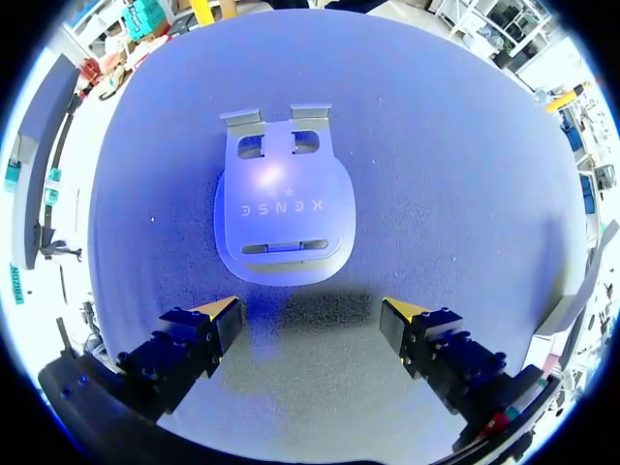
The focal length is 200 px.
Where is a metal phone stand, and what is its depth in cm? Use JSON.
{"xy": [283, 218], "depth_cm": 9.8}
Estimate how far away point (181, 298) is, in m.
0.11
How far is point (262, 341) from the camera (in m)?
0.11
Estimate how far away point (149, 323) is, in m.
0.10
